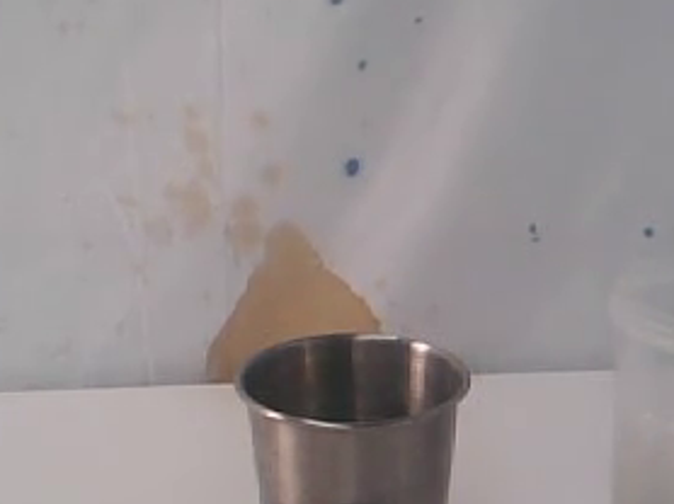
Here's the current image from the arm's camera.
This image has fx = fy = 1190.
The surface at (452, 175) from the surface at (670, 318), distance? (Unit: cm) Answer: 27.3 centimetres
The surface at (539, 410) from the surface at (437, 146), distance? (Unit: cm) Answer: 16.6 centimetres
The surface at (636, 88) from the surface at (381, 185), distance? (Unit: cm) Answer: 15.9 centimetres
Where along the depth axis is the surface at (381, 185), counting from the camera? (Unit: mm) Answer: 714 millimetres
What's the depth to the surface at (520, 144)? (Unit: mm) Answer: 711 millimetres
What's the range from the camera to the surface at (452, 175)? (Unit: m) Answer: 0.715 metres
